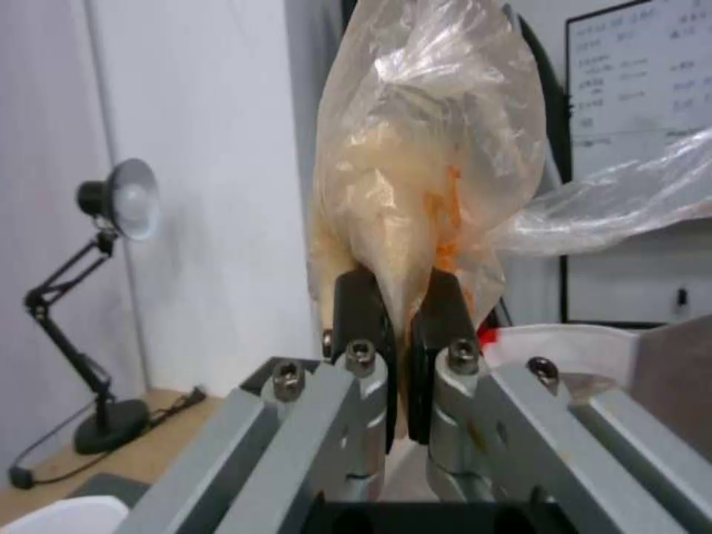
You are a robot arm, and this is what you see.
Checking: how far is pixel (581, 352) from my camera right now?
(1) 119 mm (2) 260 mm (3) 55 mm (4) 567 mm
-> (2)
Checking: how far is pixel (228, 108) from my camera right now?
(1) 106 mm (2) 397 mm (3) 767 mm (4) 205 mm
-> (3)
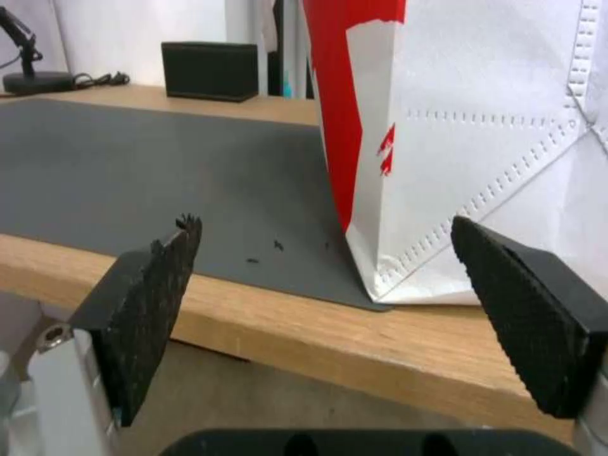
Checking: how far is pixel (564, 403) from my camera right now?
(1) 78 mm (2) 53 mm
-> (1)
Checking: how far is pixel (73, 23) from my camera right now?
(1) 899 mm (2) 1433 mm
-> (1)
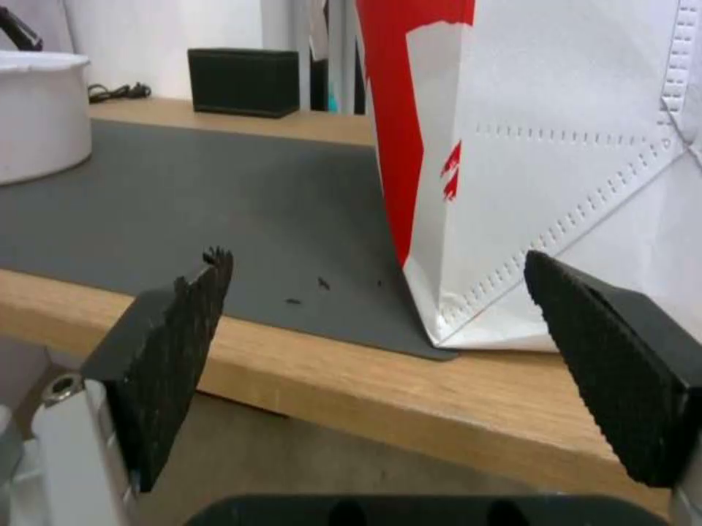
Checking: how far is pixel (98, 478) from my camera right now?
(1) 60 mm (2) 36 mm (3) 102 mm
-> (1)
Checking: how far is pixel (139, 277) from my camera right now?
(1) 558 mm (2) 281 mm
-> (2)
